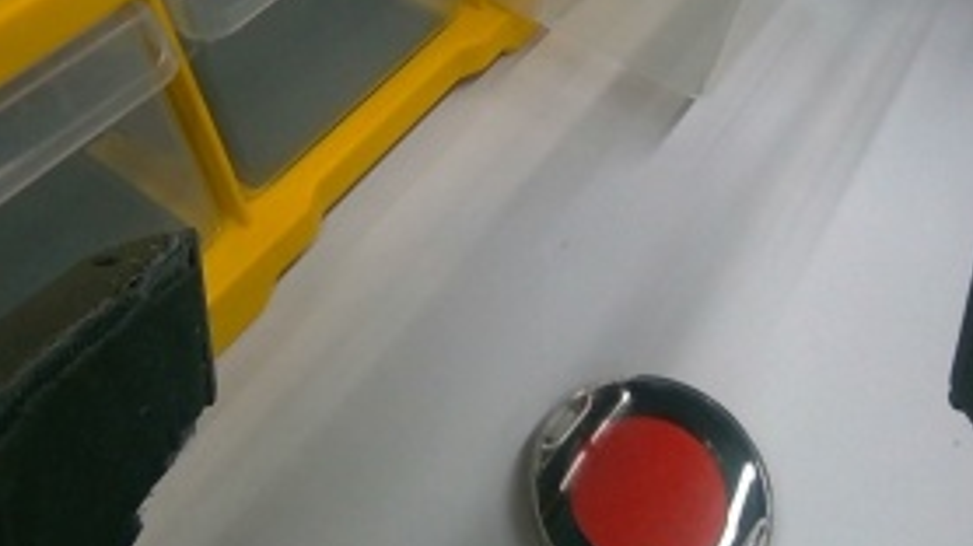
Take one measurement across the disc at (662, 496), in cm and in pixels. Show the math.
Real size ≈ 6.2 cm
Edges: (536, 522), (766, 476)
Size in the image = √((766 − 536)² + (522 − 476)²) = 235 px
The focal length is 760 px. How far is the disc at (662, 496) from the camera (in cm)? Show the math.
Depth = focal length × real size ÷ size in the image = 760 × 6.2 ÷ 235 = 20.1 cm
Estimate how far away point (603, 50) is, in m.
0.272
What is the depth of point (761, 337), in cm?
23.5
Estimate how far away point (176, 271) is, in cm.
7.8
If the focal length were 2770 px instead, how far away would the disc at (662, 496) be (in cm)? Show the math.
Depth = focal length × real size ÷ size in the image = 2770 × 6.2 ÷ 235 = 73.1 cm
